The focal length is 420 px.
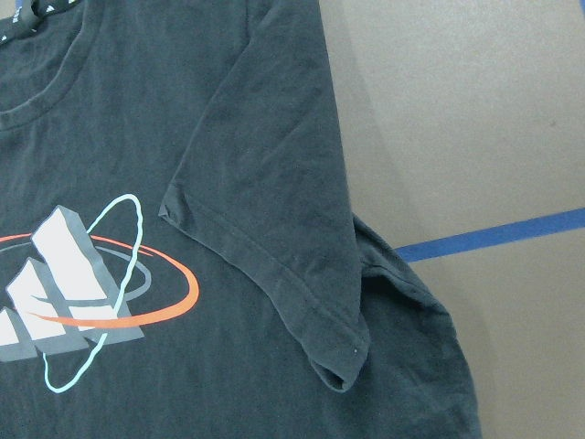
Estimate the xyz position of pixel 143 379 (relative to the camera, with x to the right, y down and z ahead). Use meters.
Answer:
(-0.107, 0.114, 0.300)

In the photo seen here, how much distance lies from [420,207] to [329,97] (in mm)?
84

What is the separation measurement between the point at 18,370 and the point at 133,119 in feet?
0.735

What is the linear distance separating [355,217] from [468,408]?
0.391ft

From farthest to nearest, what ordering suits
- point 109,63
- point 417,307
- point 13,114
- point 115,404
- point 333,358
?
point 13,114
point 109,63
point 115,404
point 417,307
point 333,358

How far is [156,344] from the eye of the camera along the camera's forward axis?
0.298 m

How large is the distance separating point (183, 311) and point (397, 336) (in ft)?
0.477

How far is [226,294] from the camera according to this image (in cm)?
28.3

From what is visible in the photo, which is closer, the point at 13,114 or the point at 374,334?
the point at 374,334

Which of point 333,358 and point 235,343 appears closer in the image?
point 333,358

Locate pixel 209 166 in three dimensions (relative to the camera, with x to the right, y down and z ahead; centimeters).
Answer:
(-5.6, -3.4, 28.3)

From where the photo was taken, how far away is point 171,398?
29.0 cm

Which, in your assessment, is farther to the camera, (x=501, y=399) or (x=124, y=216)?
(x=124, y=216)

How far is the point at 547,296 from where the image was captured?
22.3 centimetres

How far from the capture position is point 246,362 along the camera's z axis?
0.274 meters

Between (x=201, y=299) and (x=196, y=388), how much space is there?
0.194 feet

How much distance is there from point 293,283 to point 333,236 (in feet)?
0.116

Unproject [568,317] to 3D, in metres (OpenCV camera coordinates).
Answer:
(0.143, 0.052, 0.219)

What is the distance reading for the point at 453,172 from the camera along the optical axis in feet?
0.793

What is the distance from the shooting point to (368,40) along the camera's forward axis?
263 millimetres

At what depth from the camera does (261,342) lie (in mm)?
271

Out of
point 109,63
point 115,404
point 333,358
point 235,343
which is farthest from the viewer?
point 109,63

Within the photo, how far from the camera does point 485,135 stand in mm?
237
